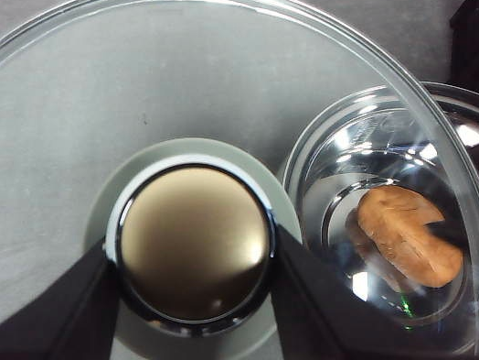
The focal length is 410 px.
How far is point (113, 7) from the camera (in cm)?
17.9
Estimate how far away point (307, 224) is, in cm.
39.7
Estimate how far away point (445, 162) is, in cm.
17.3
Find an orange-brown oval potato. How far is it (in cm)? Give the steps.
Location: (395, 213)
Opposite edges: (386, 259), (436, 209)
Size in the image = √((436 − 386)² + (259 − 209)²) = 71 px
Actual size ≈ 5.9 cm
Distance from the camera = focal length × actual size ÷ size in the image = 410 × 5.9 ÷ 71 = 34.1 cm
